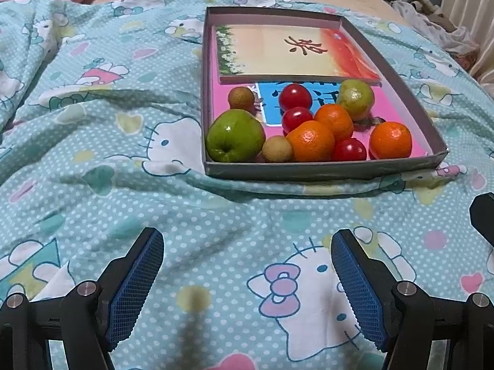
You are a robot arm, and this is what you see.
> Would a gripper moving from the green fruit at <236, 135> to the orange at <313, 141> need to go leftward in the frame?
no
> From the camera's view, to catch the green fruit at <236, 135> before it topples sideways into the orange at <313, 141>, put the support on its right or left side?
right
